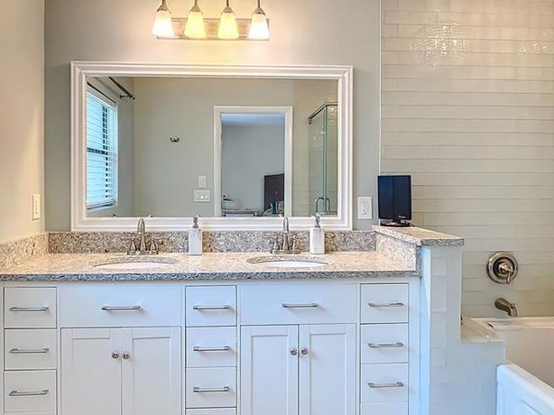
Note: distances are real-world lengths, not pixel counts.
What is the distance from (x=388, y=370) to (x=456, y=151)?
127 centimetres

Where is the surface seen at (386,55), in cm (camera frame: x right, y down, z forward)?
(60, -84, 241)

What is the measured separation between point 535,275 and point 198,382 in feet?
6.49

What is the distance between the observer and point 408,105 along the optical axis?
2451 mm

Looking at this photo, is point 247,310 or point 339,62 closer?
point 247,310

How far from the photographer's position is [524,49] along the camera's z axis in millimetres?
2498

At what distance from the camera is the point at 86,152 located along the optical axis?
7.41 feet

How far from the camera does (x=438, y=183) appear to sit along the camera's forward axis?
98.4 inches

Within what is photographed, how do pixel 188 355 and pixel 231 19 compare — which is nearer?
pixel 188 355

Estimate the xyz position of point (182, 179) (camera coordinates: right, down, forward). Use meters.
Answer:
(-0.52, -0.16, 2.34)

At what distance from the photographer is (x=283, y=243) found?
92.1 inches

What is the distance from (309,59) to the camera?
2.36 meters

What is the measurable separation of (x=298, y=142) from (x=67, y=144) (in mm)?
1241

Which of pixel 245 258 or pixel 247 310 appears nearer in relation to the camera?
pixel 247 310

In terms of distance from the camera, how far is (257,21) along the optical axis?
221 centimetres

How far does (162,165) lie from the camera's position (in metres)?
2.32

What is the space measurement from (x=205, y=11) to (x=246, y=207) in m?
1.08

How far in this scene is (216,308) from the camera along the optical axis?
184cm

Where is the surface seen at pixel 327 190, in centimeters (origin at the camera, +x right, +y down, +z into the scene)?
(27, -10, 244)

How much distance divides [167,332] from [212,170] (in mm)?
901

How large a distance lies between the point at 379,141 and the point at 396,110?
0.19m
